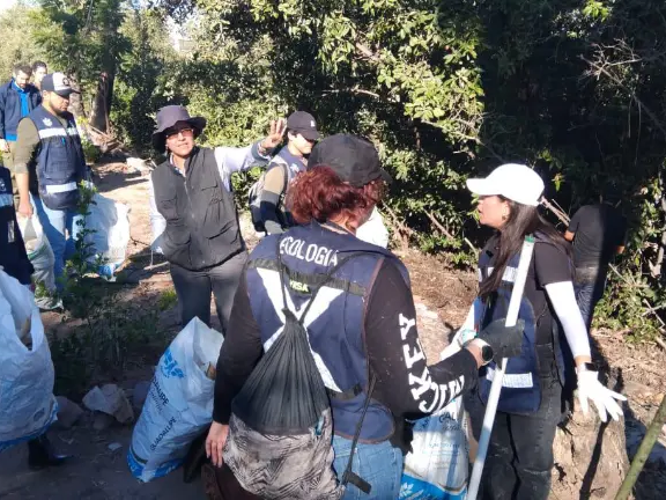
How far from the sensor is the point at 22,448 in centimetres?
358

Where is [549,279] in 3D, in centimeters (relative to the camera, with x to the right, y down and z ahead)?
(81, 11, 239)

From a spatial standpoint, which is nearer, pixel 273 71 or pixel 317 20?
pixel 317 20

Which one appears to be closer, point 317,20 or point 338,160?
point 338,160

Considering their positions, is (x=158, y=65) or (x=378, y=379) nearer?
(x=378, y=379)

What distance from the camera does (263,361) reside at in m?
1.82

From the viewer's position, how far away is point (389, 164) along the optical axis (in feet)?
23.7

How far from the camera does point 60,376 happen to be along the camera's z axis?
391 cm

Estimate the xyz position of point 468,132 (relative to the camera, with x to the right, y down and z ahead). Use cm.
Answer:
(129, -111, 608)

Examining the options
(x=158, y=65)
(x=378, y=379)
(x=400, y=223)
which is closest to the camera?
(x=378, y=379)

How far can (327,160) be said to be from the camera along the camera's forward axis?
6.15 feet

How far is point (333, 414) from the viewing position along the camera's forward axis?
1.86 m

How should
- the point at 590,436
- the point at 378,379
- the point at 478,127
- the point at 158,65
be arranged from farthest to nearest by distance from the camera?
1. the point at 158,65
2. the point at 478,127
3. the point at 590,436
4. the point at 378,379

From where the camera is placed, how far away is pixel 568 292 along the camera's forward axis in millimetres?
2387

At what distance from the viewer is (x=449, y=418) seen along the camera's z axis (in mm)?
2844

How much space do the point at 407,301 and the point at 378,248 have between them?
0.17 meters

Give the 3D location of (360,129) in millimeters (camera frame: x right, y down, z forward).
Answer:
(315, -1405, 7421)

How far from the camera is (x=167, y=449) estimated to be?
2.96 metres

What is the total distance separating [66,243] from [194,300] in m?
2.74

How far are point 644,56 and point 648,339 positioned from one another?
2487mm

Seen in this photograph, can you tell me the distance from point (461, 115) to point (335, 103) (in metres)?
2.01

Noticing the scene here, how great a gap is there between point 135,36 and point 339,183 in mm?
16807

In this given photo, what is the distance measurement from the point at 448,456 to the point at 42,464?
2189 millimetres
